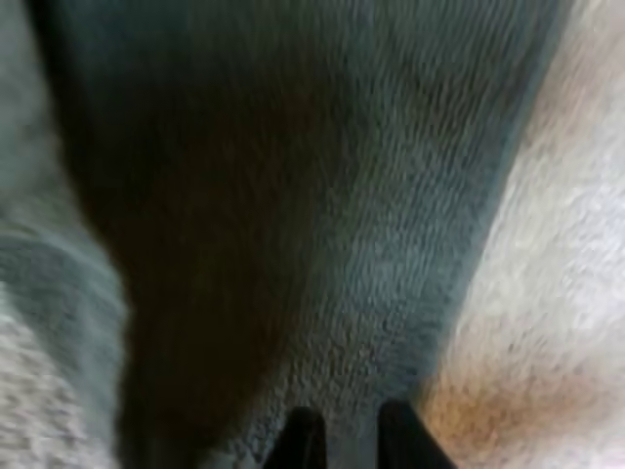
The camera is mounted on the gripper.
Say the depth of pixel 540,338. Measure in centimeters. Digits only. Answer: 16.5
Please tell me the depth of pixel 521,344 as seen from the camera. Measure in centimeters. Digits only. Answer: 16.5
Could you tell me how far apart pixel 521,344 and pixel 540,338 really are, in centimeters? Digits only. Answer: 0.5
